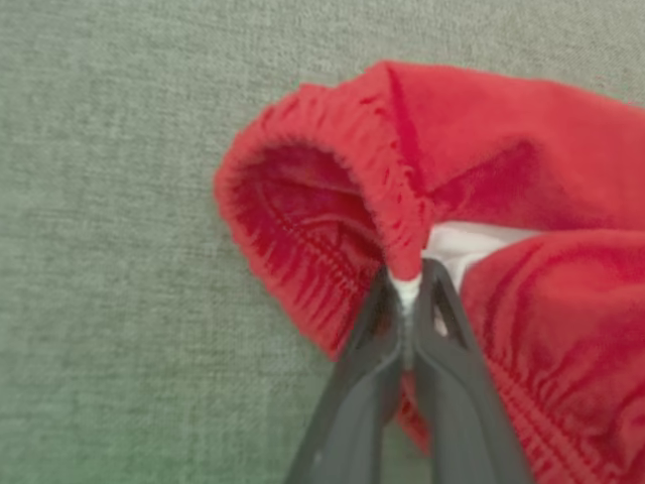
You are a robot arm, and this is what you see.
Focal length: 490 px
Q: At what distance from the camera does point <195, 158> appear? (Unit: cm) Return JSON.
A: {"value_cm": 10.9}
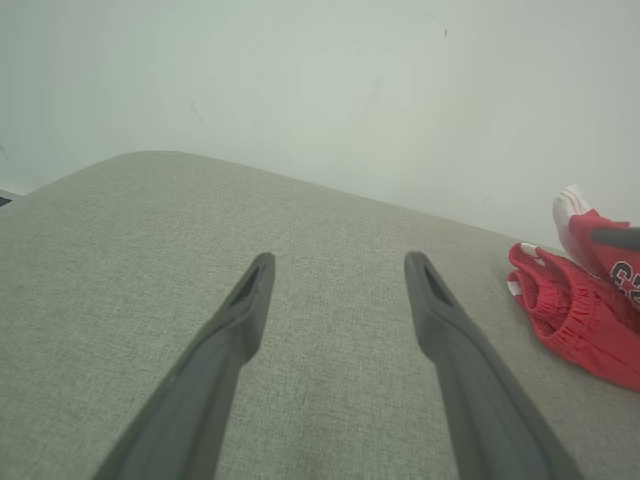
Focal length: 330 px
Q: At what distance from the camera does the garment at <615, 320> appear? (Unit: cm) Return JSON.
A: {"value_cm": 22.0}
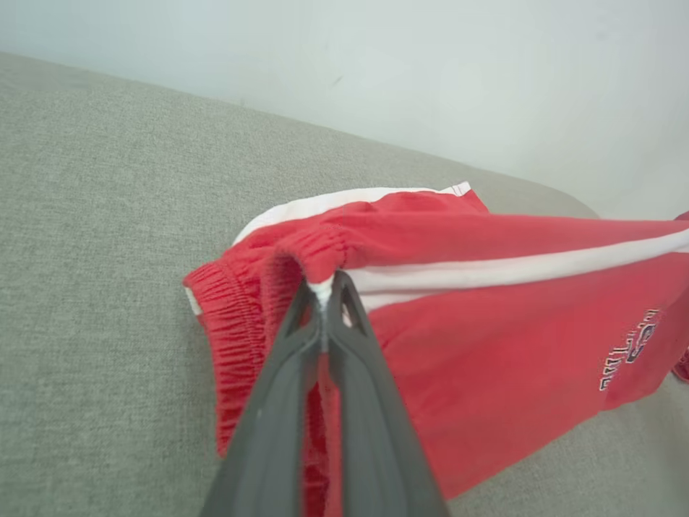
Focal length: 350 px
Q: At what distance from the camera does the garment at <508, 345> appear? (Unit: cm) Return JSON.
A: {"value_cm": 16.6}
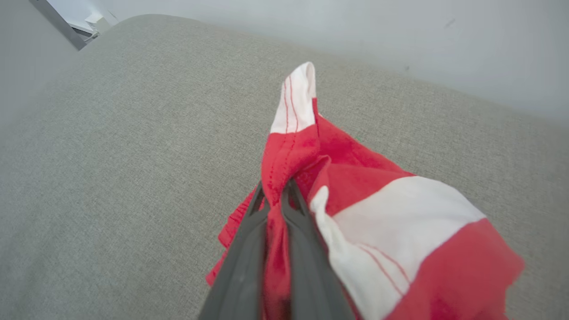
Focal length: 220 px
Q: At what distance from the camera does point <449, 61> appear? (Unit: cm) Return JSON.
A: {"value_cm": 34.5}
